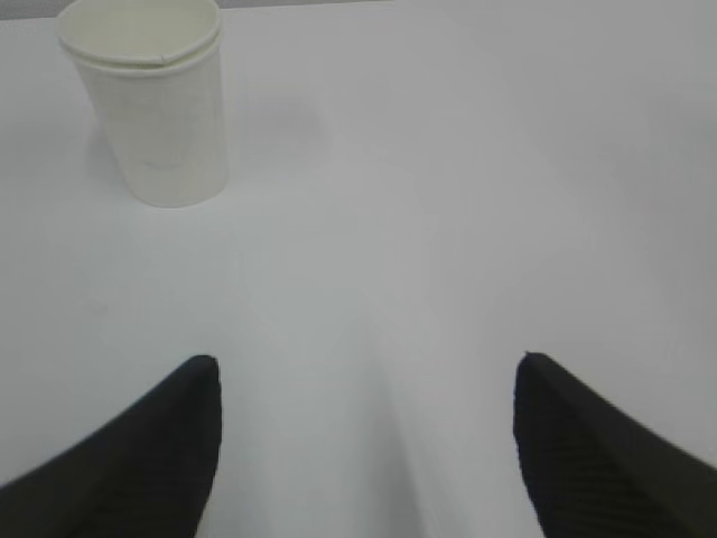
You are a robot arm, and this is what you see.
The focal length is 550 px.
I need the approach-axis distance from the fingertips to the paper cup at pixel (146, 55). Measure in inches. 5.3 inches ahead.
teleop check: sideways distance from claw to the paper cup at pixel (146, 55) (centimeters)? 8.8 centimeters left, roughly.
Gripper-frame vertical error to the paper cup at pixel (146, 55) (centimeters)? Go 6.6 centimeters up.
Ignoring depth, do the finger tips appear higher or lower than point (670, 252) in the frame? In the frame, the finger tips appear lower than point (670, 252).
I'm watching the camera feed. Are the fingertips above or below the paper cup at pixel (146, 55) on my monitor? The fingertips appear below the paper cup at pixel (146, 55) in the shot.
